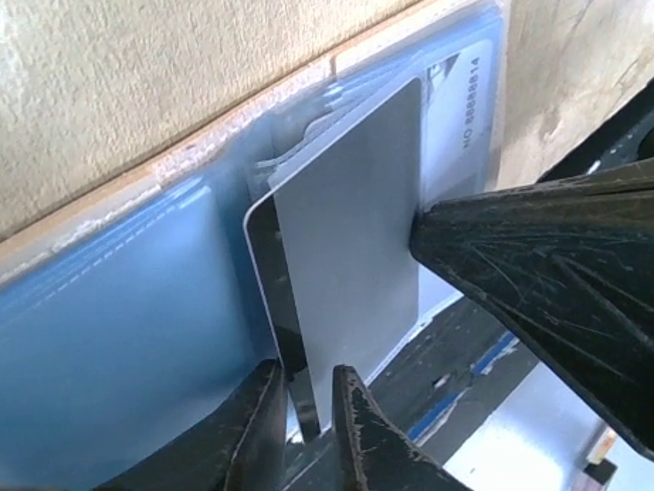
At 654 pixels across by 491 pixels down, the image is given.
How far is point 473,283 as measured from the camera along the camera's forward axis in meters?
0.158

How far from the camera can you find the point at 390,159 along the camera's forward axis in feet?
0.463

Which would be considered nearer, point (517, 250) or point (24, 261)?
point (24, 261)

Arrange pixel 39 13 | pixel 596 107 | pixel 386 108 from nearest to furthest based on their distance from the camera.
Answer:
1. pixel 39 13
2. pixel 386 108
3. pixel 596 107

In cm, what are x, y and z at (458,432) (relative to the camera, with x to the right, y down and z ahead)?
(6.1, 8.7, 27.7)

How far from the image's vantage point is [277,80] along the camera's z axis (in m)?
0.118

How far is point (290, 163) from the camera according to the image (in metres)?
0.119

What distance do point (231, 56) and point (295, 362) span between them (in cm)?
7.7

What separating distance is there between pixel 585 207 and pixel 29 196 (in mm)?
108

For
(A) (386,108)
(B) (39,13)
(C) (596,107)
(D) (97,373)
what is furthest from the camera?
(C) (596,107)

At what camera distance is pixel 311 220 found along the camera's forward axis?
13.1cm

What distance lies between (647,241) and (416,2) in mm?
71

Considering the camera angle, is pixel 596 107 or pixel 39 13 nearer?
pixel 39 13

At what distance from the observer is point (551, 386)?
362 millimetres

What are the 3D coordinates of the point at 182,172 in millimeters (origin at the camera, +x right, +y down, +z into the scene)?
(-25, -13, 108)

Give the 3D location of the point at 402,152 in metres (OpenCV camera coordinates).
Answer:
(0.018, -0.021, 0.143)

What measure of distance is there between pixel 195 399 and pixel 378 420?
0.049 metres

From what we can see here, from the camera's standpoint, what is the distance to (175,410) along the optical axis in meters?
0.129

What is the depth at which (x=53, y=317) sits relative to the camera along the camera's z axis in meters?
0.099

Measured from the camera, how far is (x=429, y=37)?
0.438 feet

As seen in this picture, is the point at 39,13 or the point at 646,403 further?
the point at 646,403

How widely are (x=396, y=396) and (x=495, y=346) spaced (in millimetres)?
65

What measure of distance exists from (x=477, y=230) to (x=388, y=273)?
0.095 ft
